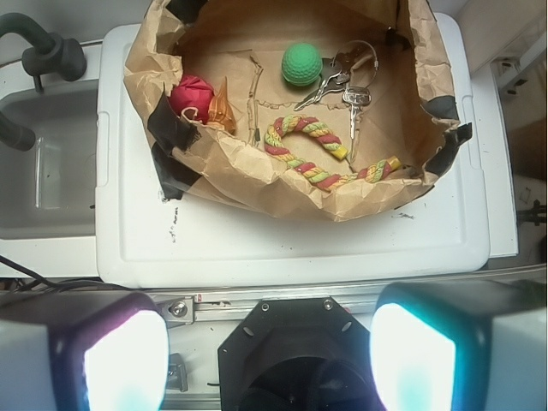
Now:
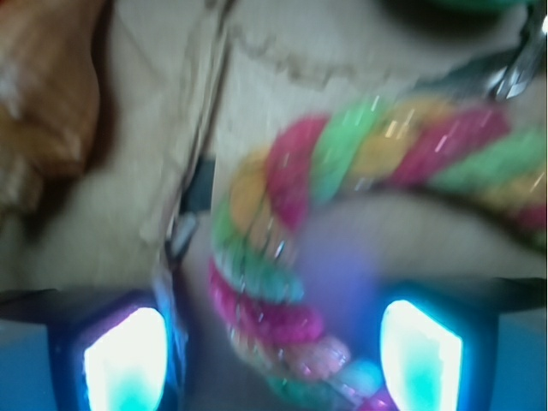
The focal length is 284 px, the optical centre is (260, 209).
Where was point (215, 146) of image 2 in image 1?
[258, 125]
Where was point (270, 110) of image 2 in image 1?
[268, 115]
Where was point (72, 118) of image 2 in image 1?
[234, 121]
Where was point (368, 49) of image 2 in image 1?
[285, 99]
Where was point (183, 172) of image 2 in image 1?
[253, 131]
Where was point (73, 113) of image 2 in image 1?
[233, 120]
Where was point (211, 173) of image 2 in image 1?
[259, 130]
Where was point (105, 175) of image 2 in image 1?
[235, 135]
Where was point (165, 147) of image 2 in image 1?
[248, 127]
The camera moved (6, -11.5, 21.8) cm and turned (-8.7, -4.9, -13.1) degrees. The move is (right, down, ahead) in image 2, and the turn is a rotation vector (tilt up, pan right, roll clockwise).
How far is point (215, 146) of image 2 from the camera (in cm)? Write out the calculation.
Same point in image 1: (258, 125)
Lens distortion: small
With the camera's turn undone = (258, 125) rotated by (8.7, 4.9, 13.1) degrees = (308, 80)
Disparity in x = 308 − 215 = 93 px
Pixels from centre = 308 − 260 = 48 px
Depth = (focal length × move right − pixels from centre × move ahead) ÷ disparity = (284 × 6 − 48 × 21.8) ÷ 93 = (1704 − 1046.4) ÷ 93 = 657.6 ÷ 93 = 7.1 cm
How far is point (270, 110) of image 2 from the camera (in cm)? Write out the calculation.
Same point in image 1: (268, 115)
Lens distortion: small
With the camera's turn undone = (268, 115) rotated by (8.7, 4.9, 13.1) degrees = (321, 71)
Disparity in x = 321 − 270 = 51 px
Pixels from centre = 321 − 260 = 61 px
Depth = (focal length × move right − pixels from centre × move ahead) ÷ disparity = (284 × 6 − 61 × 21.8) ÷ 51 = (1704 − 1329.8) ÷ 51 = 374.2 ÷ 51 = 7.3 cm
